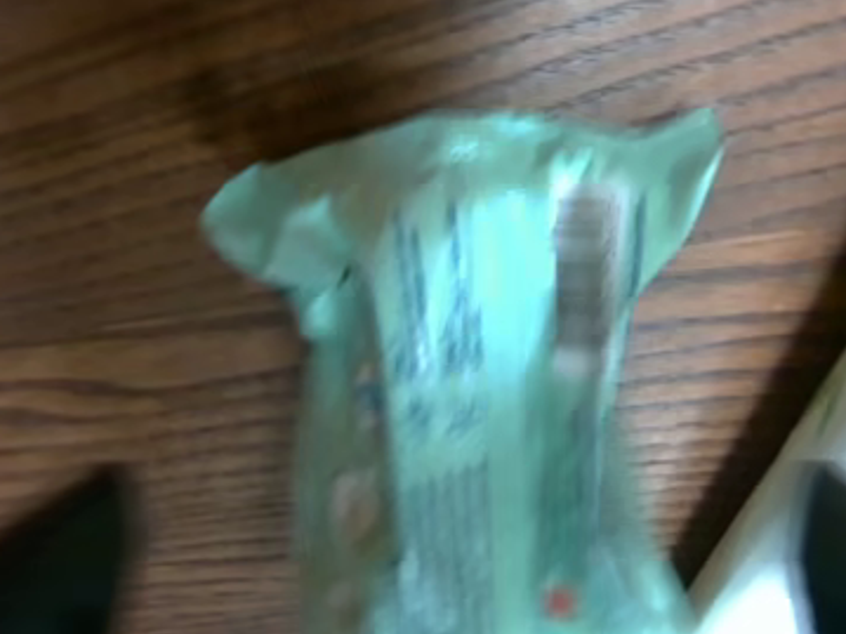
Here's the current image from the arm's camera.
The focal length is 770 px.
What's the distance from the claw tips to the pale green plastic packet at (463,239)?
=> About 0.036 m
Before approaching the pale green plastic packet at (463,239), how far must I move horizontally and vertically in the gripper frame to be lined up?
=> Right 0.002 m; up 0.023 m
